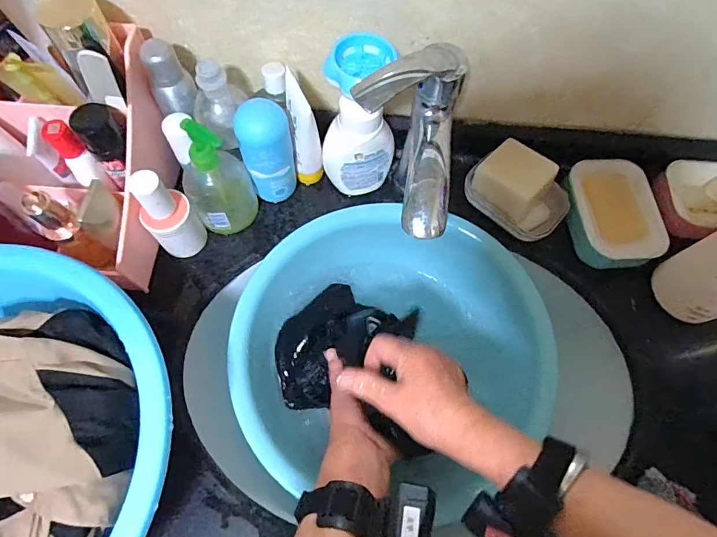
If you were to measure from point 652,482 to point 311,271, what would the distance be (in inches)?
16.60

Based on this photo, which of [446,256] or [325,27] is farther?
[446,256]

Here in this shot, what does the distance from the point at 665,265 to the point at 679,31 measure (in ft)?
0.760

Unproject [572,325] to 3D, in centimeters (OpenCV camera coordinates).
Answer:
(25.1, 6.7, 50.6)

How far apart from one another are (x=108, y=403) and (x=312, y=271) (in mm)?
287

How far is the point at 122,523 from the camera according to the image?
311 millimetres

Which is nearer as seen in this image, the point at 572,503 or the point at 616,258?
the point at 572,503

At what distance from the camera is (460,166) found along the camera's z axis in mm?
559

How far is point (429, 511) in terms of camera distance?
32.7cm

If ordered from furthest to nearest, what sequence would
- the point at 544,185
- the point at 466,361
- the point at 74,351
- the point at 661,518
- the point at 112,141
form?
the point at 466,361, the point at 544,185, the point at 112,141, the point at 74,351, the point at 661,518

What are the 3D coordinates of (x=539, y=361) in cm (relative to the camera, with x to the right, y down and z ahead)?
(20.1, 10.3, 48.0)

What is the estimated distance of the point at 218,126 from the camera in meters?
0.449

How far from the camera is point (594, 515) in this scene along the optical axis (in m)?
0.285

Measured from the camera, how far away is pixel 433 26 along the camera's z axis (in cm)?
41.4

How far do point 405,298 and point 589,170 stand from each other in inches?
10.92

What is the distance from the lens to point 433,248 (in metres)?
0.575

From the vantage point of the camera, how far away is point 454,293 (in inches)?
22.61

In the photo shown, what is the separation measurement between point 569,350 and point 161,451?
0.439m

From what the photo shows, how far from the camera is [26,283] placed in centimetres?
39.7

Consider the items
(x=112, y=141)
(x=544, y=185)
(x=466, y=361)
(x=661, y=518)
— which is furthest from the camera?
(x=466, y=361)

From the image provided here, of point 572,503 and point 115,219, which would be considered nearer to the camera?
point 572,503

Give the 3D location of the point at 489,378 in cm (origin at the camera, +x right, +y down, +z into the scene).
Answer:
(15.9, 13.4, 52.4)

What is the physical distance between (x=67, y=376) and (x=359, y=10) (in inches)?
16.12
